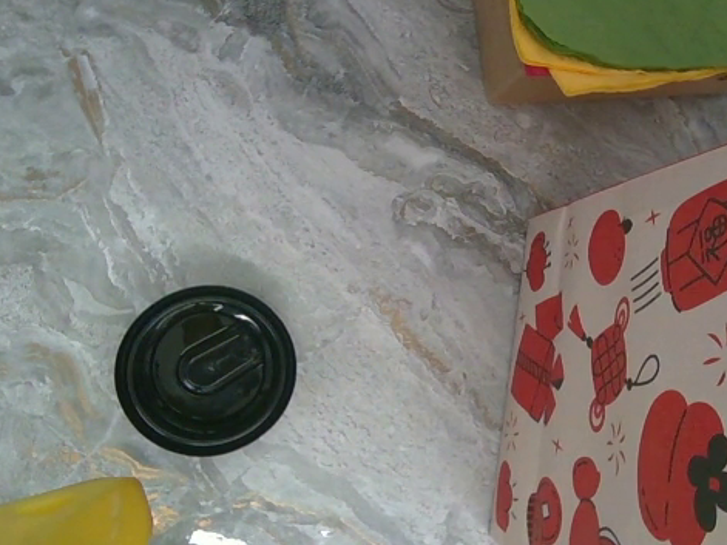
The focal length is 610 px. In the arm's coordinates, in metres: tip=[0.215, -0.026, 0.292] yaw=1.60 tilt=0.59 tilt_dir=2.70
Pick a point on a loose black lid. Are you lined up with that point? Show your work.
Loose black lid: pixel (206, 372)
Where the gripper would land: (310, 372)
Error right in the picture: about -0.058 m
Error up in the picture: about 0.002 m
Picture right, in the arm's axes = (cos(yaw), sin(yaw)) = (cos(1.60), sin(1.60)) = (-0.029, 1.000)
Picture up, in the arm's axes = (-sin(yaw), cos(yaw)) = (-1.000, -0.029)
Move = error right * picture right + error up * picture up = -0.058 * (-0.029, 1.000) + 0.002 * (-1.000, -0.029) = (0.000, -0.058) m
New position = tip + move = (0.215, -0.026) + (0.000, -0.058) = (0.215, -0.084) m
Distance to move = sqrt(0.000^2 + (-0.058)^2) = 0.058 m
Lined up (within 0.02 m)? 0.058 >= 0.02, so no
